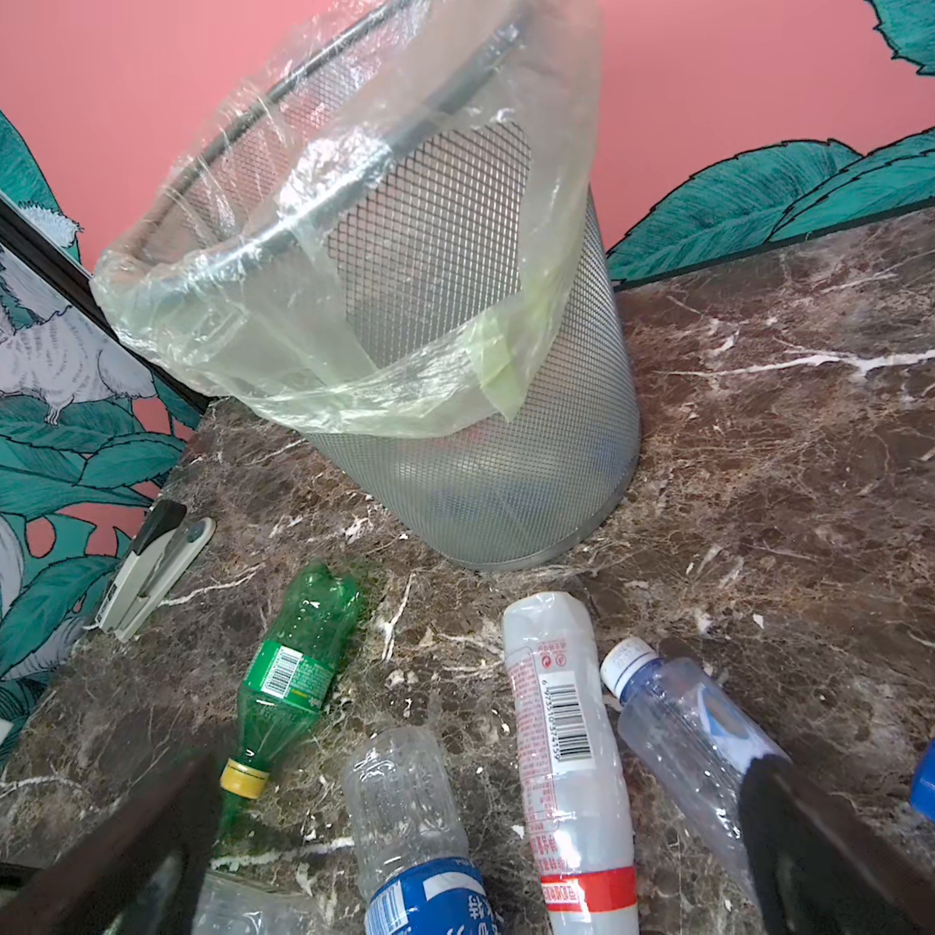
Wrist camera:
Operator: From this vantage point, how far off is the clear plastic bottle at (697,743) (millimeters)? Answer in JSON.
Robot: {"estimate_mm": 245}
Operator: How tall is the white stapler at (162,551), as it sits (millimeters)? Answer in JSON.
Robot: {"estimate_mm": 55}
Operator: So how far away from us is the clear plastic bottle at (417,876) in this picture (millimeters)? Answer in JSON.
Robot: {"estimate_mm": 263}
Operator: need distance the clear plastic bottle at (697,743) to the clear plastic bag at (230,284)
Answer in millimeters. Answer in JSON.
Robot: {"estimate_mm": 271}
